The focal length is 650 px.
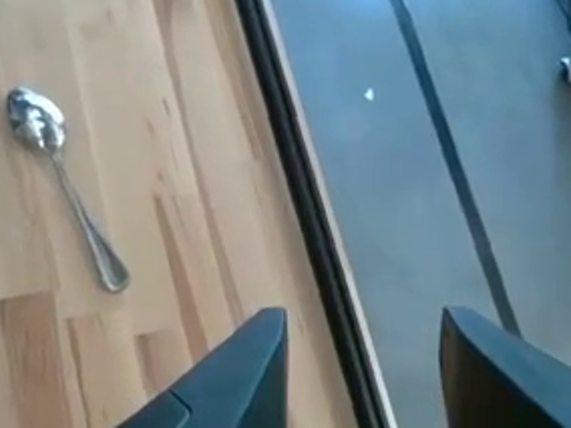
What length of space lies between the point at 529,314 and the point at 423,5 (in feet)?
3.951

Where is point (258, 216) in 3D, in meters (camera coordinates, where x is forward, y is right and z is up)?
(0.612, -0.025, -0.002)

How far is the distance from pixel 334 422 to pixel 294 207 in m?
0.204

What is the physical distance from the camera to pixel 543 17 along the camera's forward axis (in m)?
2.930

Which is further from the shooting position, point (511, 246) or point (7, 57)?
point (511, 246)

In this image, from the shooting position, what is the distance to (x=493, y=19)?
2691 mm

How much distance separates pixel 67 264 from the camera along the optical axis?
504 millimetres

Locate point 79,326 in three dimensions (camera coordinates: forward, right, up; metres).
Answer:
(0.492, -0.153, -0.084)

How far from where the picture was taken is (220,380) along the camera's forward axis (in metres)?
0.078

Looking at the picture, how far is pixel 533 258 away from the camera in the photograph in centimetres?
224.8

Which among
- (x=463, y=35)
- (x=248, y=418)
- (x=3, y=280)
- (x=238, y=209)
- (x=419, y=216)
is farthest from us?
(x=463, y=35)

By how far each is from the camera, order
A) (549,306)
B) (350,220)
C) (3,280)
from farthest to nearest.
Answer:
(549,306) → (350,220) → (3,280)

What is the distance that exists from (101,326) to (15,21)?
0.877 ft

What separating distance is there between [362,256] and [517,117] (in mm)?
1086

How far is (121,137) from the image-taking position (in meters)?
0.568

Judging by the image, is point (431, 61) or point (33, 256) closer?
point (33, 256)

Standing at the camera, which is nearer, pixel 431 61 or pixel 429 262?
pixel 429 262

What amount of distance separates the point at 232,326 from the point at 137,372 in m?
0.092

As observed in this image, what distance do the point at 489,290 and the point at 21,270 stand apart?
1.803 metres

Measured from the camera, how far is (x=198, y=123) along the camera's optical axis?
616 millimetres

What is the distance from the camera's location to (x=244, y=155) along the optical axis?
629mm

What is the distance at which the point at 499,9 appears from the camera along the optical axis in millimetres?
2755

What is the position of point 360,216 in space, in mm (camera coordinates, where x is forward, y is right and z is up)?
(1892, 219, -6)
